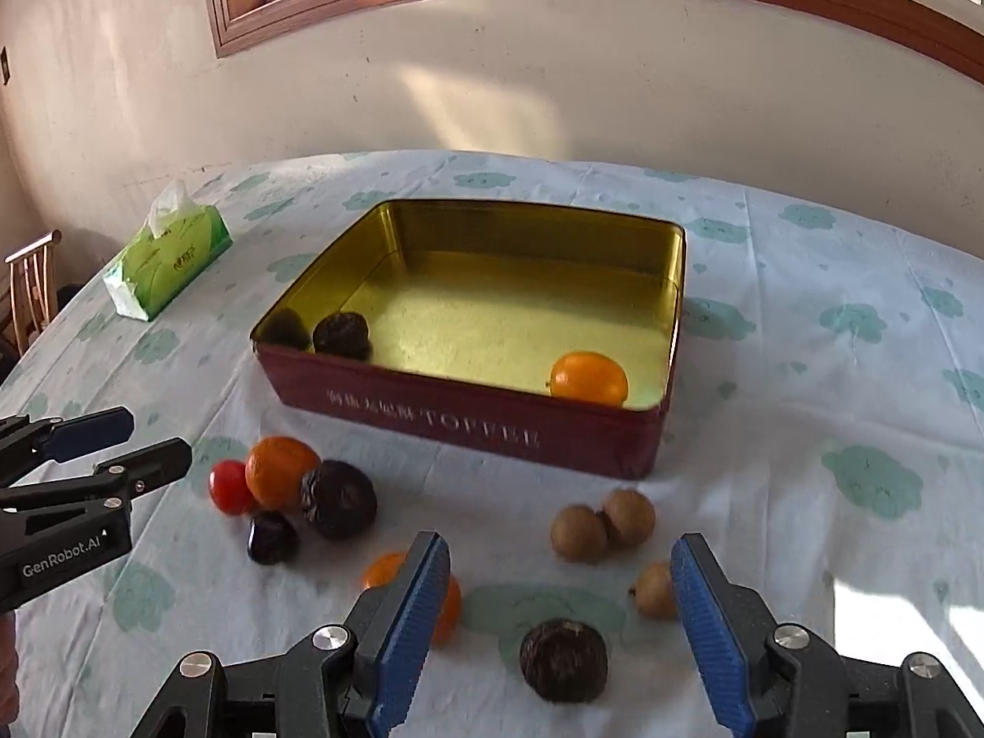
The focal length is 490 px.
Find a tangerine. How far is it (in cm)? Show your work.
Pixel: (588, 379)
Endpoints: (551, 370), (628, 384)
Apparent size = sqrt((628 - 551)^2 + (384 - 370)^2) = 78 px
Actual size ≈ 3.9 cm
Depth = focal length * actual size / apparent size = 490 * 3.9 / 78 = 24.5 cm
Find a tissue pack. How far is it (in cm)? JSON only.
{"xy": [168, 263], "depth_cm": 34.0}
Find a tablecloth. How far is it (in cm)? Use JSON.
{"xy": [914, 437], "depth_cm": 24.5}
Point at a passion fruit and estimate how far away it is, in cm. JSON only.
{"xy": [342, 335], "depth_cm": 27.8}
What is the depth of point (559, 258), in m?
0.350
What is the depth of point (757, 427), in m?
0.252
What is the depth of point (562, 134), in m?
0.580
